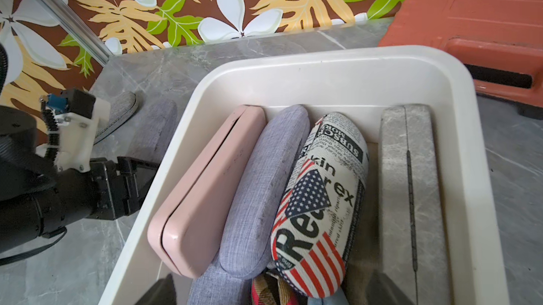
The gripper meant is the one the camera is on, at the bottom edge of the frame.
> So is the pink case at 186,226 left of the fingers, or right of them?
left
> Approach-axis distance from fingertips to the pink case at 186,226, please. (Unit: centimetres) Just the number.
7.6
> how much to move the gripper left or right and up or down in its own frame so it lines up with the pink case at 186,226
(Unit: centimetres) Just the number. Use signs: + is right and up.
(-5.7, -4.0)
